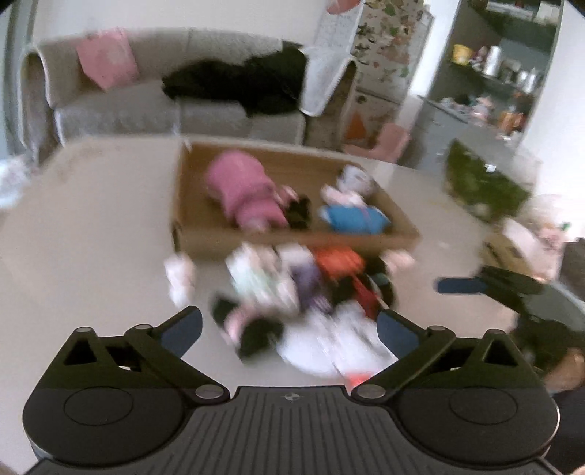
**I'd like the distance from the camera to the surface at column 336, row 42. Answer in a sentence.**
That's 127.6 centimetres.

**I'd like the distance from the camera to the pale tabletop at pixel column 91, row 226. Answer in a sentence.**
That's 28.3 centimetres.

**I'd like the distance from the camera to the surface at column 218, row 107. Answer in a sentence.**
That's 105.7 centimetres.

**I'd like the distance from the camera to the surface at column 204, row 434. Answer in a sentence.**
That's 4.2 centimetres.

**I'd like the distance from the camera to the surface at column 153, row 342. Answer in a sentence.**
That's 8.1 centimetres.

